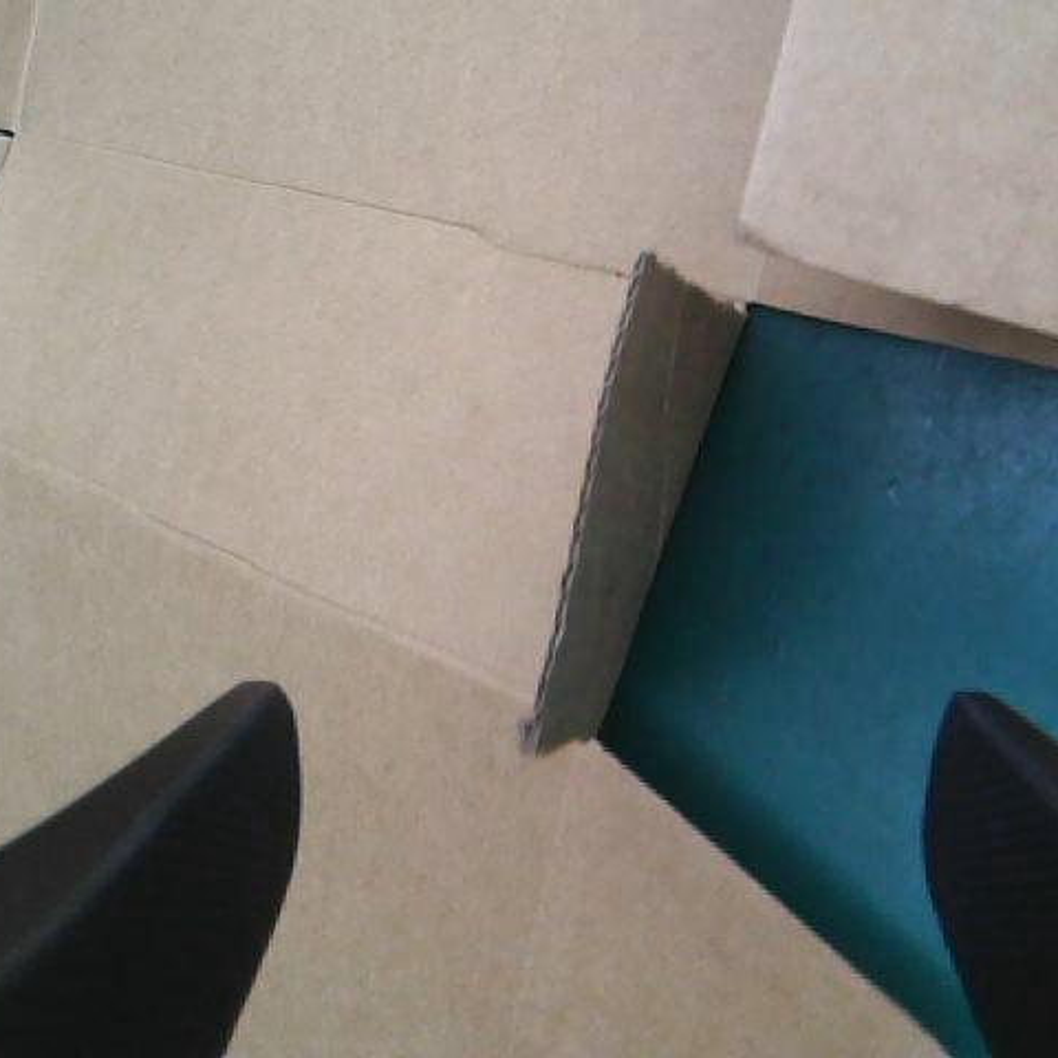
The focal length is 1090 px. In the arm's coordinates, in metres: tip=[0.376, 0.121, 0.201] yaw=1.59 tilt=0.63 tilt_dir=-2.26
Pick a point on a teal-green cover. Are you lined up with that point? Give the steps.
Teal-green cover: pixel (957, 554)
Where the gripper would land if lowered vertically: (884, 650)
Error right in the image ≈ 0.014 m
Error up in the image ≈ 0.021 m
Image right, in the arm's axes = (cos(yaw), sin(yaw)) = (cos(1.59), sin(1.59)) = (-0.019, 1.000)
Image up, in the arm's axes = (-sin(yaw), cos(yaw)) = (-1.000, -0.019)
Move = error right × image right + error up × image up = 0.014 × (-0.019, 1.000) + 0.021 × (-1.000, -0.019) = (-0.021, 0.014) m
New position = tip + move = (0.376, 0.121) + (-0.021, 0.014) = (0.355, 0.135) m
Distance to move = √((-0.021)² + 0.014²) = 0.025 m
Lined up (within 0.02 m)? 0.025 ≥ 0.02, so no
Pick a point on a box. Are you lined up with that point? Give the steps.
Box: pixel (296, 375)
Where the gripper would land if lowered vertically: (884, 650)
Error right in the image ≈ -0.165 m
Error up in the image ≈ 0.065 m
Image right, in the arm's axes = (cos(yaw), sin(yaw)) = (cos(1.59), sin(1.59)) = (-0.019, 1.000)
Image up, in the arm's axes = (-sin(yaw), cos(yaw)) = (-1.000, -0.019)
Move = error right × image right + error up × image up = -0.165 × (-0.019, 1.000) + 0.065 × (-1.000, -0.019) = (-0.062, -0.166) m
New position = tip + move = (0.376, 0.121) + (-0.062, -0.166) = (0.314, -0.045) m
Distance to move = √((-0.062)² + (-0.166)²) = 0.177 m
Lined up (within 0.02 m)? 0.177 ≥ 0.02, so no
